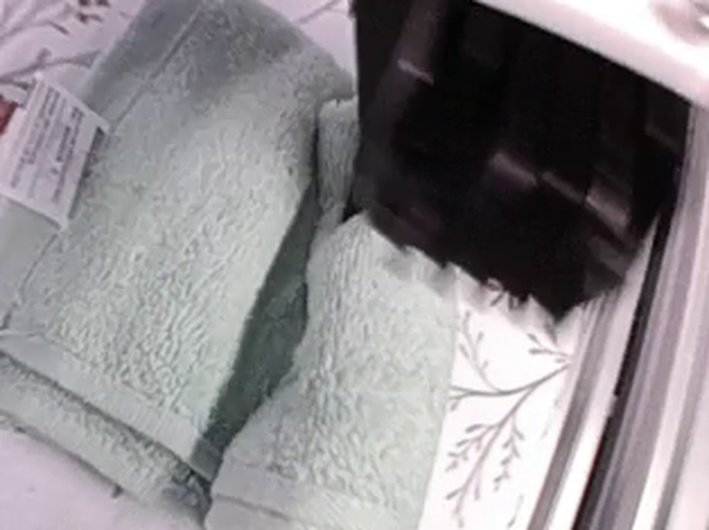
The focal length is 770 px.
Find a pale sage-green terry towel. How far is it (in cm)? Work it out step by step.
Location: (220, 341)
Edge pixels: (83, 173), (436, 440)
Span in pixels = √((436 - 83)² + (440 - 173)²) = 443 px
Real span ≈ 10.8 cm
Depth = focal length · real span / span in pixels = 770 · 10.8 / 443 = 18.8 cm
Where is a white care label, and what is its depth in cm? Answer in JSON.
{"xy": [32, 172], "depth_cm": 18.8}
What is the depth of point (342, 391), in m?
0.160
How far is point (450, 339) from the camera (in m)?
0.176
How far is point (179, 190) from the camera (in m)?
0.191
